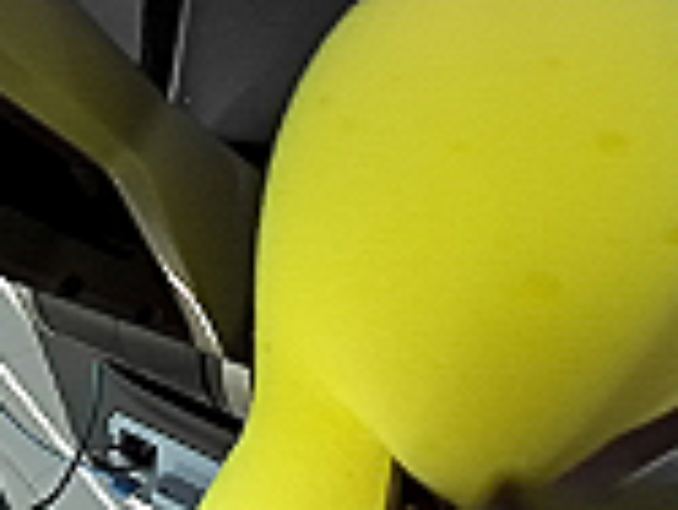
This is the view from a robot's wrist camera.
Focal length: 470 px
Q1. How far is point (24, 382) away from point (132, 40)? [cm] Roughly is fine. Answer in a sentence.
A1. I get 103cm.

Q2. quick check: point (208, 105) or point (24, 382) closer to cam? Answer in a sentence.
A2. That's point (208, 105).

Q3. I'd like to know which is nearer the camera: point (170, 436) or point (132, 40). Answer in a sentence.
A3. Point (132, 40) is the nearer one.

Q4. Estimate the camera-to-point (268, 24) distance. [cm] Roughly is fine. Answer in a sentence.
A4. That's 31cm.

